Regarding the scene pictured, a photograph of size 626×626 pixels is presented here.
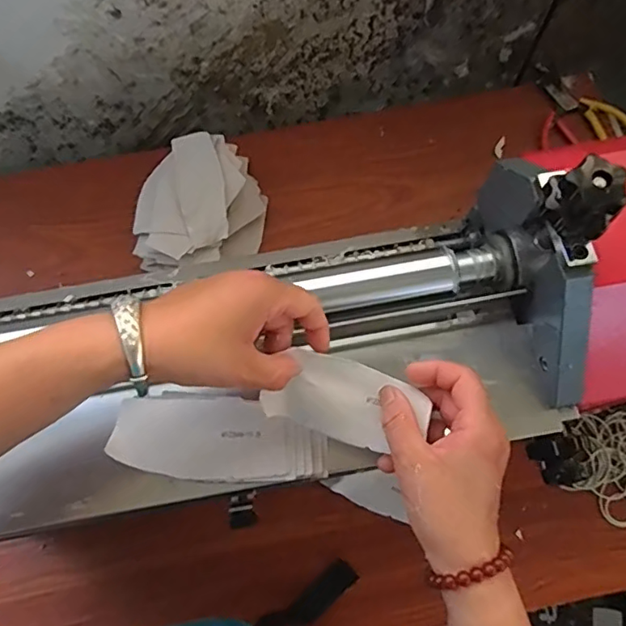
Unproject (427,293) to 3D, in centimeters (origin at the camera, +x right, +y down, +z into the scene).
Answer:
(8.6, -1.5, 41.4)

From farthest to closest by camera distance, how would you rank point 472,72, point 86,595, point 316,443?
point 472,72 → point 86,595 → point 316,443

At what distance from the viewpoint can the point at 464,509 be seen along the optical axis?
1.030ft

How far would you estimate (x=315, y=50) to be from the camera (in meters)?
0.75

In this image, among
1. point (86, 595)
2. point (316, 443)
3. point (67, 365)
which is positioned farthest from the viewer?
point (86, 595)

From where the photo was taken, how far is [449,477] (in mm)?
319

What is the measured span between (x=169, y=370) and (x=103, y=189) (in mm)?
484

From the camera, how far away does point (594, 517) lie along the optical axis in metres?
0.56

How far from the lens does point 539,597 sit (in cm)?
54.4

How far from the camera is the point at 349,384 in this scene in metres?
0.37

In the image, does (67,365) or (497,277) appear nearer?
(67,365)

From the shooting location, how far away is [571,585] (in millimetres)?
546

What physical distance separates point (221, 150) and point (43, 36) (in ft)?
0.81

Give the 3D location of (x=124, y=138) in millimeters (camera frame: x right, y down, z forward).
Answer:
(-285, -264, 830)

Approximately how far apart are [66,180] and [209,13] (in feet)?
0.90

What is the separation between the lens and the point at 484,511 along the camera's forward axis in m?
0.31

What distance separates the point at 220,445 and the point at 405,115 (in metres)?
0.53

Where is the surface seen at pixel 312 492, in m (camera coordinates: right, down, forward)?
(0.000, 0.191, 0.582)

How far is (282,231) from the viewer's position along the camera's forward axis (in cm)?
67.6

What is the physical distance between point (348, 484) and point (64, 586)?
31.3 cm

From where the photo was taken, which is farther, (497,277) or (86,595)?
(86,595)

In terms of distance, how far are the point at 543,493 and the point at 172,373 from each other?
44.3 centimetres

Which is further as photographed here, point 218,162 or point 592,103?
point 592,103
